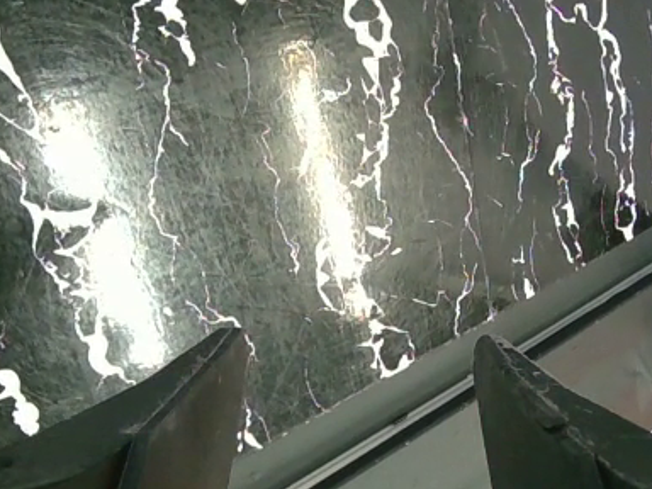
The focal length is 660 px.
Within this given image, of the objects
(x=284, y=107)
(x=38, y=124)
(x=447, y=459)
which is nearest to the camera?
(x=38, y=124)

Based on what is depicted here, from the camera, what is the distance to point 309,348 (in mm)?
320

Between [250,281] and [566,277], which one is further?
[566,277]

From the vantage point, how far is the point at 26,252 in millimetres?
247

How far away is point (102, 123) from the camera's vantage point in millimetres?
254

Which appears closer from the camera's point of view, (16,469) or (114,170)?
(16,469)

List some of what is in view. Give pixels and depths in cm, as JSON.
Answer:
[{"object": "metal rail", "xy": [600, 360], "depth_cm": 44.9}]

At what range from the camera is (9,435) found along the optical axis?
0.831ft

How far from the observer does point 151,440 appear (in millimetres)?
86

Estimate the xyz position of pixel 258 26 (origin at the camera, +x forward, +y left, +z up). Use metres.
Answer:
(0.282, 0.028, 0.092)

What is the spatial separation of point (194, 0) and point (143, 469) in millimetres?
224

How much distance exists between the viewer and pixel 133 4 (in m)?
0.25

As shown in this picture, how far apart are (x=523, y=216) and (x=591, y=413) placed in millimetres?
309

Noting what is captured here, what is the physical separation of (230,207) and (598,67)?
0.26 meters

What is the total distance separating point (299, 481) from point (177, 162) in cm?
17.0

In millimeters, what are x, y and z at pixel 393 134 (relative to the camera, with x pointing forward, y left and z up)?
(327, -33, 54)

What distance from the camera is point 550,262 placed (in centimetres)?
40.8

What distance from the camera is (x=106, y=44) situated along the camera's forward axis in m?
0.25
